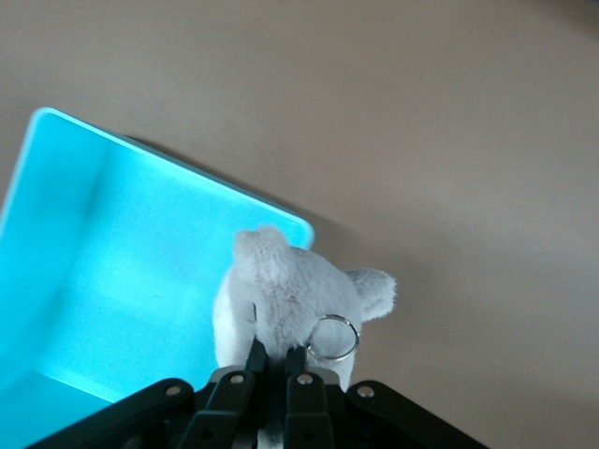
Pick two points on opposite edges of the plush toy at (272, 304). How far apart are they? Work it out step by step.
Physical span ≈ 6.2 cm
Edge pixels: (221, 288), (358, 332)
Apparent span = sqrt((358 - 221)^2 + (332 - 288)^2) = 144 px
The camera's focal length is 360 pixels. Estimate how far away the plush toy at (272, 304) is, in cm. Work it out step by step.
Depth = focal length * physical span / apparent span = 360 * 6.2 / 144 = 15.5 cm
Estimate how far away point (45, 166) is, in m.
0.316
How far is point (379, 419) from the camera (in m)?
0.099
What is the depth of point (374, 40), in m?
0.373
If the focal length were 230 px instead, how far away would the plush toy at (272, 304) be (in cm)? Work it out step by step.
Depth = focal length * physical span / apparent span = 230 * 6.2 / 144 = 9.9 cm
